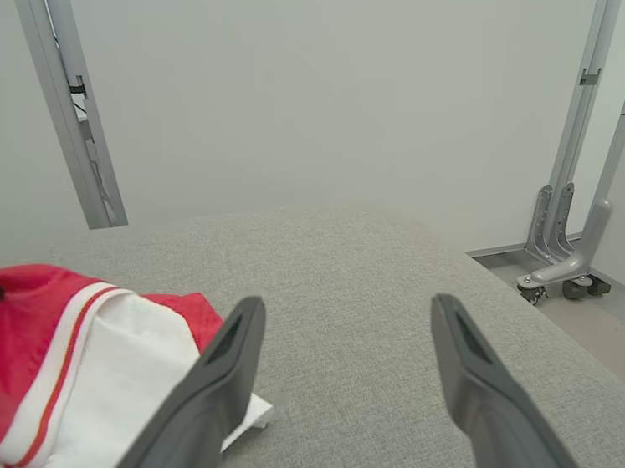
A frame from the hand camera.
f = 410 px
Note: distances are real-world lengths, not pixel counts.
The estimated distance from the spot at 605,206 to the spot at 402,274 is 29.6 in.
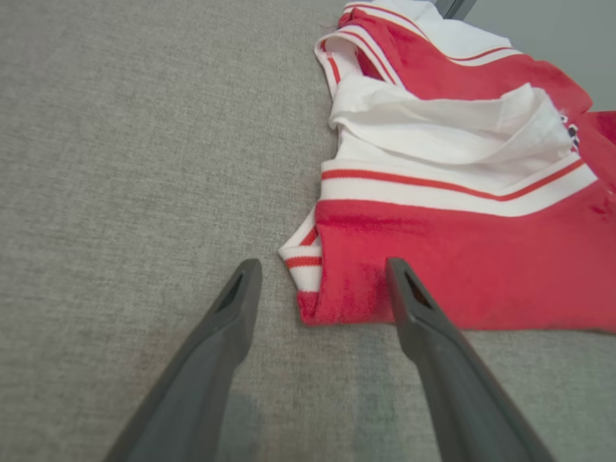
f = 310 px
The estimated distance from the spot at 544,299 to the spot at 453,278 is 2.0 in.
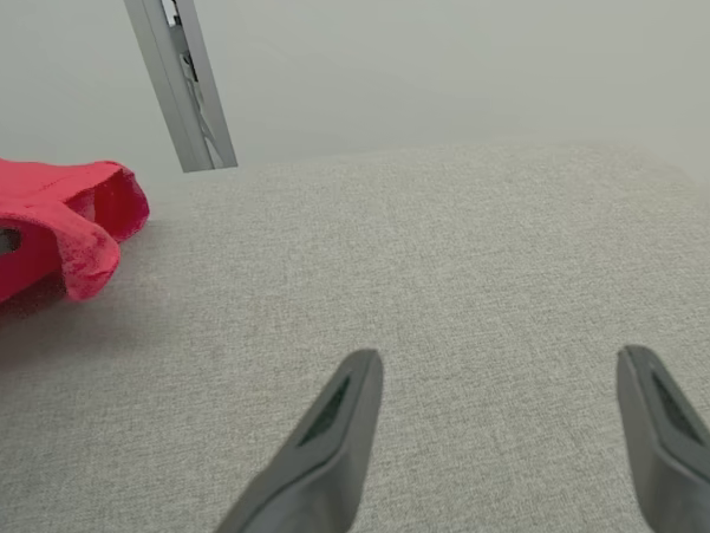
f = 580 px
The estimated distance from the spot at 286,493 to the spot at 487,292 is 9.1 in.
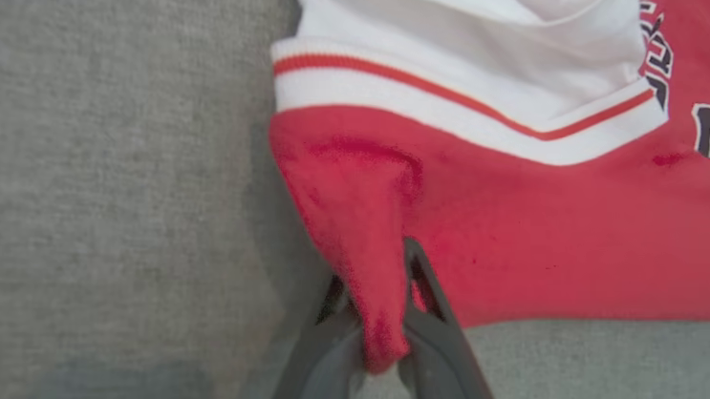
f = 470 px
The estimated distance from the spot at 611,304 to the spot at 237,262 is 5.1 in.
